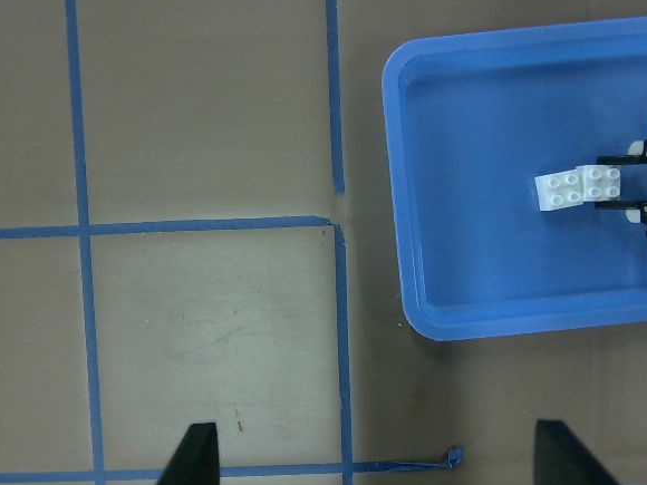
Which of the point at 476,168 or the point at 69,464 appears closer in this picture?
the point at 476,168

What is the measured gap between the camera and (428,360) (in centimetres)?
49.4

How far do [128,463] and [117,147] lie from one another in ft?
1.00

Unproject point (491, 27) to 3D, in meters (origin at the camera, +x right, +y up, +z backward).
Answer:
(0.155, 0.199, -0.473)

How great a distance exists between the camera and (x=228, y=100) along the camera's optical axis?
19.12 inches

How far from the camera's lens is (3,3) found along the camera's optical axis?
1.597ft

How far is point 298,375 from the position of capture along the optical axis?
1.638 ft

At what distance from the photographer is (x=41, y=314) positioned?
1.652 ft

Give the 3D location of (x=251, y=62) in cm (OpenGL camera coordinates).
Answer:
(-6.7, 16.7, -48.3)

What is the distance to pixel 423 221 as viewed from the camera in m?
0.48

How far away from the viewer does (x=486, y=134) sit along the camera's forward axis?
477mm

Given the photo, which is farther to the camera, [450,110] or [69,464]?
[69,464]

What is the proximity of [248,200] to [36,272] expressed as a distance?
21.5 cm

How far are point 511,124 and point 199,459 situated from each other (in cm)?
43.6

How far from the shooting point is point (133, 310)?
1.642 feet

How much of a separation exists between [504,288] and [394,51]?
0.785 feet

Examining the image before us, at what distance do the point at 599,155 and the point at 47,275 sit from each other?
53.3 cm

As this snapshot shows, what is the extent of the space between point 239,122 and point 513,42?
254 mm

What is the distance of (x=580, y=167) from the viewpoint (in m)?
0.46

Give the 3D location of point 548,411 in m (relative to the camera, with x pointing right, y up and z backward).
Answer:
(0.217, -0.164, -0.493)
